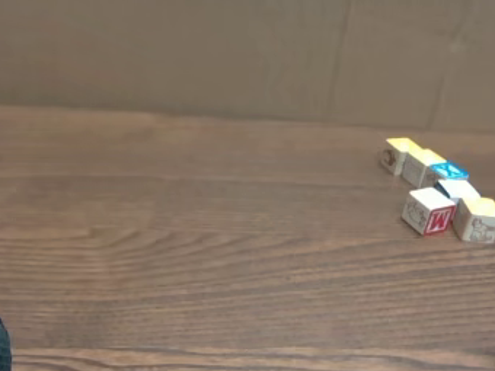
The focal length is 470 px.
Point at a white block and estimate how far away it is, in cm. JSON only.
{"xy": [479, 217], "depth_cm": 41.2}
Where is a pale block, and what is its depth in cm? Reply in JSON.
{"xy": [428, 211], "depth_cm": 41.6}
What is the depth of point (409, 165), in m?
0.51
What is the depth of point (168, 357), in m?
0.29
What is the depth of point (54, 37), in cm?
57.1
